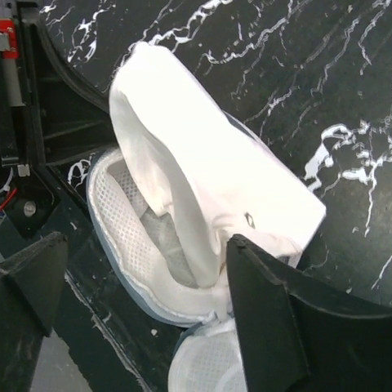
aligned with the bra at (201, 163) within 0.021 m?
Nope.
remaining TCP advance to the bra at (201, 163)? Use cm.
6.7
